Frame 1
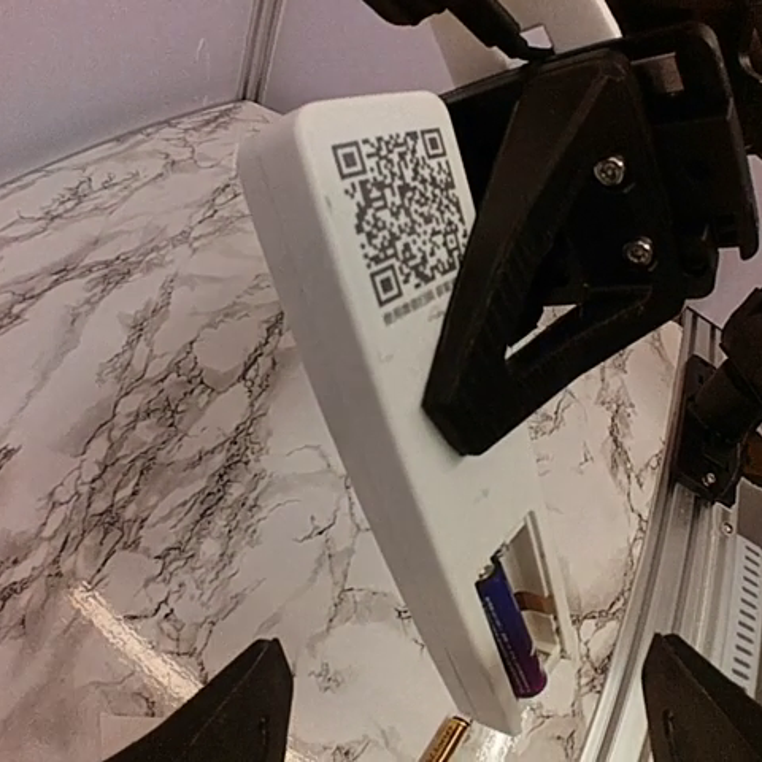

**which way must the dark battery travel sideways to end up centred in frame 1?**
left

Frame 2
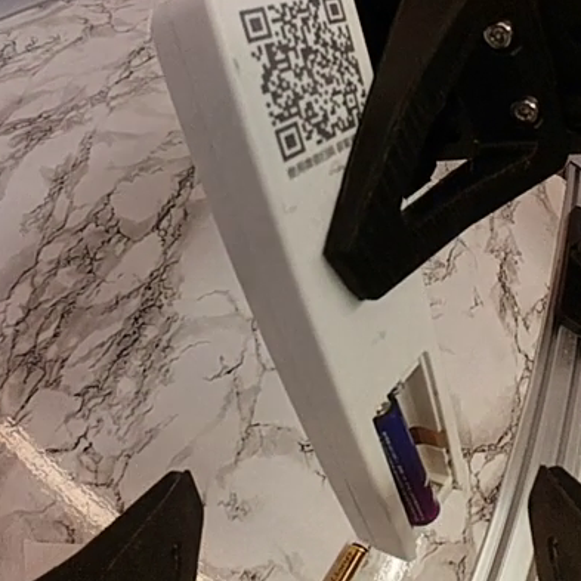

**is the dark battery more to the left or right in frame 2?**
right

